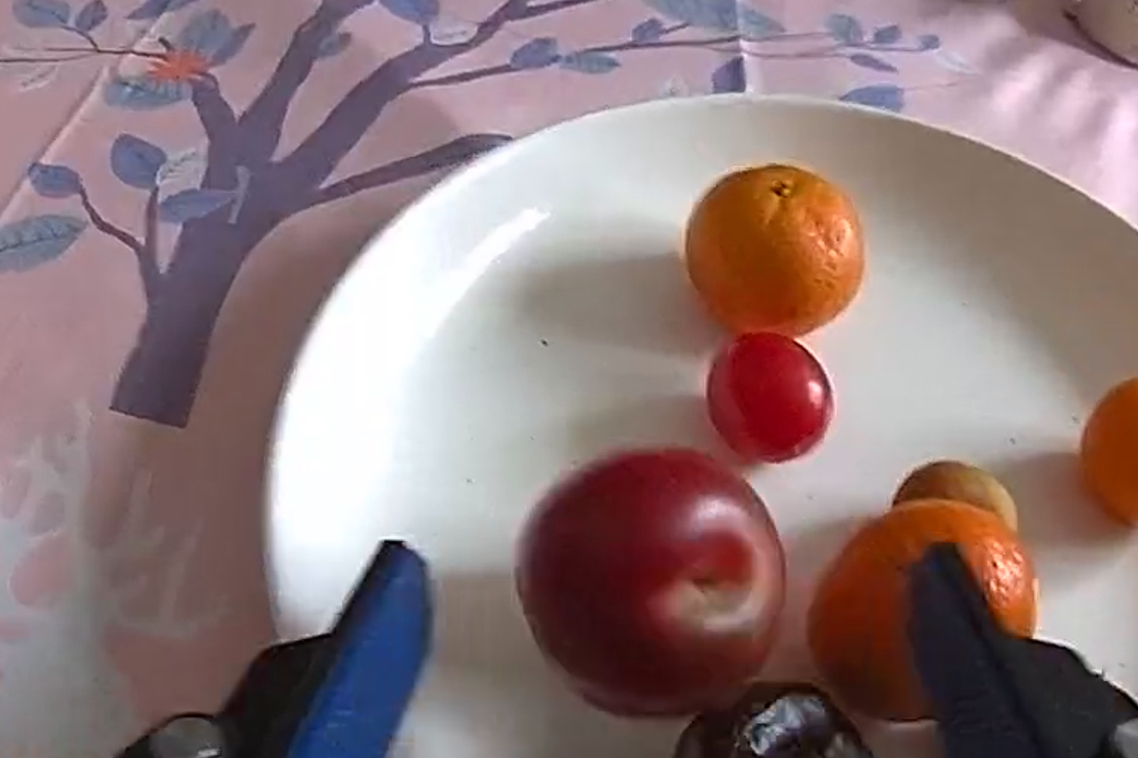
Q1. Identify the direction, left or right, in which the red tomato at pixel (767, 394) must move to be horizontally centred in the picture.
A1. Left.

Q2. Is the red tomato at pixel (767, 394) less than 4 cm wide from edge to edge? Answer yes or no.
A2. Yes.

